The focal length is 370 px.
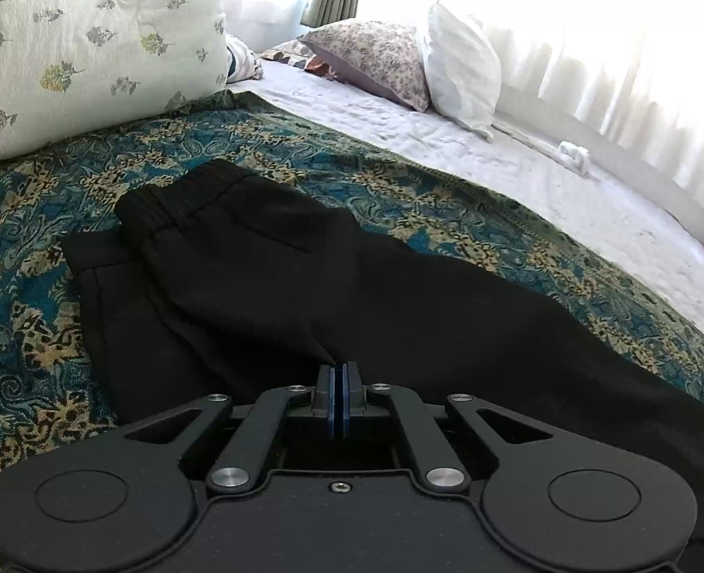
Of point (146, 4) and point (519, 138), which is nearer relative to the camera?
point (146, 4)

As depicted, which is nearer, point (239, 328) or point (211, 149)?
point (239, 328)

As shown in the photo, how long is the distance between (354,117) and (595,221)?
1.796ft

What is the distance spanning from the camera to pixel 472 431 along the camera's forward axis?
0.078m

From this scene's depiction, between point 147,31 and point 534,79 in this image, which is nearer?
point 147,31

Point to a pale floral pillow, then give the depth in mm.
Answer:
[91, 55], 308 mm

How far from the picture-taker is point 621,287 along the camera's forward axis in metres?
0.426

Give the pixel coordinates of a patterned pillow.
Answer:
(371,55)

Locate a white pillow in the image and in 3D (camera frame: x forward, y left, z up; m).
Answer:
(465, 75), at (0.829, -0.306, 0.558)

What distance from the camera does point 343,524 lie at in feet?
0.161

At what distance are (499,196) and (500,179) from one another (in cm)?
19.1

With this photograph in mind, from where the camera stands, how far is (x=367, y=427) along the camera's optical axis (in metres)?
0.097

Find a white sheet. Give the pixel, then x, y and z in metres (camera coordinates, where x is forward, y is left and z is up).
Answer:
(514,169), at (0.705, -0.350, 0.249)

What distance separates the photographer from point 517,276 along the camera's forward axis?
35.8cm

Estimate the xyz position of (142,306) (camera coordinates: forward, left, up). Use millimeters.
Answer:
(194, 125, -13)

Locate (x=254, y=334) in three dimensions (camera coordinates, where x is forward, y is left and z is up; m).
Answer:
(0.185, 0.051, -0.025)

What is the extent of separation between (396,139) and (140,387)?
0.587 meters

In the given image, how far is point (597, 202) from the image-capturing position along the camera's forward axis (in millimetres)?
770

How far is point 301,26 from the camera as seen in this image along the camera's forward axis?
4.599 ft

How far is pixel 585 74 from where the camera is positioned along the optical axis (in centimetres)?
111.9

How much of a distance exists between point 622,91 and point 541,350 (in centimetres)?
156.0
